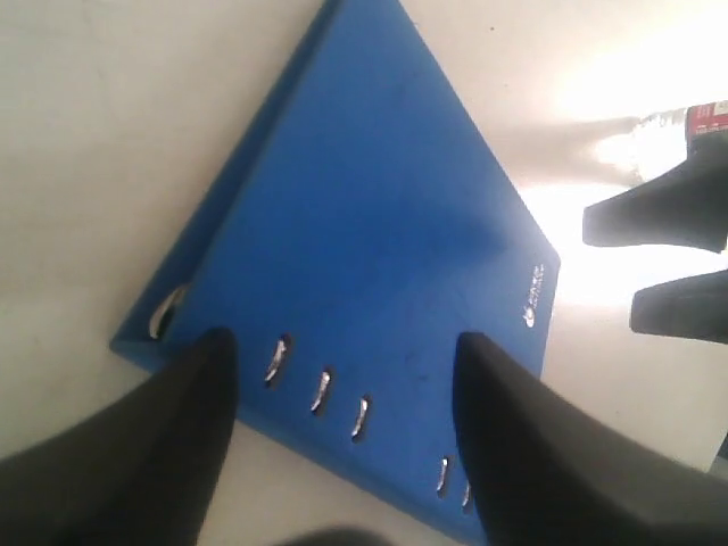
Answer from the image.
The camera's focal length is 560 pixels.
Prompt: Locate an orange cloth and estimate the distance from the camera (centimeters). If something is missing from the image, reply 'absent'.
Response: absent

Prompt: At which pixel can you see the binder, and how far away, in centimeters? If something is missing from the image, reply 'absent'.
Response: column 375, row 250, 18.5 centimetres

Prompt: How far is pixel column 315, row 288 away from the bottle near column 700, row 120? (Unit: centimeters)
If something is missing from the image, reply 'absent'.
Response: 37.1 centimetres

